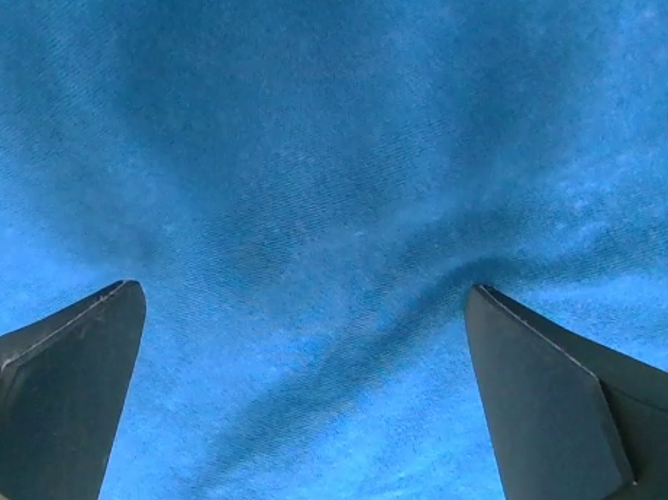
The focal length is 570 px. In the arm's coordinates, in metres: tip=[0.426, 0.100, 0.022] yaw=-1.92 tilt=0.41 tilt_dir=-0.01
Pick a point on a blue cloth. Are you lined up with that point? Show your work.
Blue cloth: pixel (310, 107)
Going straight down, the gripper lands at: (303, 284)
Offset right in the image ≈ 0.002 m
Offset up in the image ≈ 0.049 m
Image right, in the arm's axes = (cos(yaw), sin(yaw)) = (cos(-1.92), sin(-1.92)) = (-0.342, -0.940)
Image up, in the arm's axes = (-sin(yaw), cos(yaw)) = (0.940, -0.342)
Move = offset right × image right + offset up × image up = 0.002 × (-0.342, -0.940) + 0.049 × (0.940, -0.342) = (0.045, -0.019) m
Target = tip + move = (0.426, 0.100) + (0.045, -0.019) = (0.471, 0.081) m
Distance to move = √(0.045² + (-0.019)²) = 0.049 m
Lined up (within 0.02 m)? 0.049 ≥ 0.02, so no
